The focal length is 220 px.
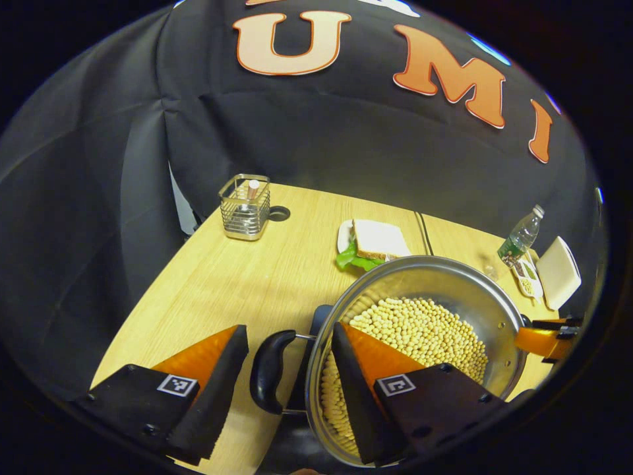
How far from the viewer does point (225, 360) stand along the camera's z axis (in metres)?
0.090

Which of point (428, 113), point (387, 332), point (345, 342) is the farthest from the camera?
point (428, 113)

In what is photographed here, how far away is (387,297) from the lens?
23.6cm

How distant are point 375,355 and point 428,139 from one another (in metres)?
0.553

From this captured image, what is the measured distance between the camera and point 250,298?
325 millimetres

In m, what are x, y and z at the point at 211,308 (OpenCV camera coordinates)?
(-0.166, 0.132, 0.294)

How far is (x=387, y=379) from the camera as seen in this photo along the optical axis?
0.237 feet

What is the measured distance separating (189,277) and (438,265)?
40.1cm

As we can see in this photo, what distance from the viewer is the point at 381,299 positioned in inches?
9.13

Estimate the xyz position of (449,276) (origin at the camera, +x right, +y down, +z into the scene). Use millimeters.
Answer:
(175, 54, 231)

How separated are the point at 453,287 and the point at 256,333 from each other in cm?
29.0

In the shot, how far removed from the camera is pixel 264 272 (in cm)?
37.4

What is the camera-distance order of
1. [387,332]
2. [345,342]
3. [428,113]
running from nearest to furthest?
[345,342], [387,332], [428,113]

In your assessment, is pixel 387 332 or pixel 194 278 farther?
pixel 194 278

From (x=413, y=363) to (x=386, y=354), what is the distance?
2.0 cm

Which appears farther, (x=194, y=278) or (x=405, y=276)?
(x=194, y=278)

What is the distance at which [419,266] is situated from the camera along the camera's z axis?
226 millimetres

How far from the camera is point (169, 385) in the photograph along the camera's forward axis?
51 mm

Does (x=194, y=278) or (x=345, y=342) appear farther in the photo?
(x=194, y=278)

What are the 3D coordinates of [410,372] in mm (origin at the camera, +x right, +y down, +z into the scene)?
(49, 73, 75)

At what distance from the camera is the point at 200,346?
0.333 feet

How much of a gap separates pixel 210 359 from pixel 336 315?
104 millimetres

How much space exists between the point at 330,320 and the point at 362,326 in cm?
6.7
